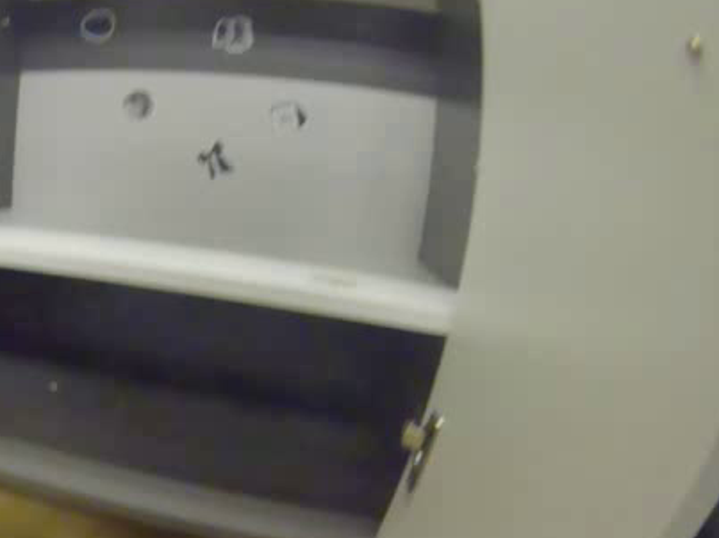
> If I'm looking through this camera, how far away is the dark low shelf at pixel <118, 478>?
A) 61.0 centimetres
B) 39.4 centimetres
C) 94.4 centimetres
B
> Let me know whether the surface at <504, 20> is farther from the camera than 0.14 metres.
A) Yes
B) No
A
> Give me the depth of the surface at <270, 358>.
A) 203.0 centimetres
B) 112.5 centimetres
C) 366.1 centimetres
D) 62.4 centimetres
D
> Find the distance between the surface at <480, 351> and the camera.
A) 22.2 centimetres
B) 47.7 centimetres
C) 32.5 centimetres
C
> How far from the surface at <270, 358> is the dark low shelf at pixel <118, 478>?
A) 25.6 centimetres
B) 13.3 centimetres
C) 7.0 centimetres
A
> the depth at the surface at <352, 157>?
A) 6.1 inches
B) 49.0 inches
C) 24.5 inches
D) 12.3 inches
C
